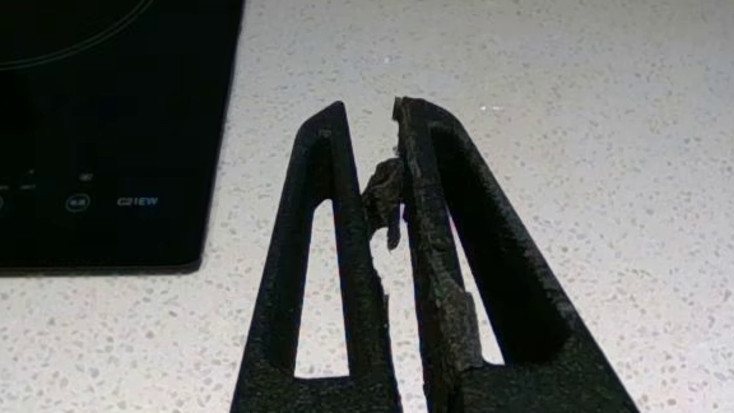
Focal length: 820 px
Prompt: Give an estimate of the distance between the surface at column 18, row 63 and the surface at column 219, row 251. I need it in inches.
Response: 8.3 in

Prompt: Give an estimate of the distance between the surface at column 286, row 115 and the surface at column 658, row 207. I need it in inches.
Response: 8.0 in

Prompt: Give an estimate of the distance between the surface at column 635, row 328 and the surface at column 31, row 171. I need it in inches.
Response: 12.3 in

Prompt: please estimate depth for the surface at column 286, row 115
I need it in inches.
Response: 18.2 in

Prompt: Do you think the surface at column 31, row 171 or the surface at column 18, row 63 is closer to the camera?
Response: the surface at column 31, row 171

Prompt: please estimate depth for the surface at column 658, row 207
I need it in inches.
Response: 16.1 in

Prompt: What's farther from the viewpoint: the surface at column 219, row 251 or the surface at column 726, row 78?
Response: the surface at column 726, row 78

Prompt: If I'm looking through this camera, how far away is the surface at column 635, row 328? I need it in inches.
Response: 14.3 in

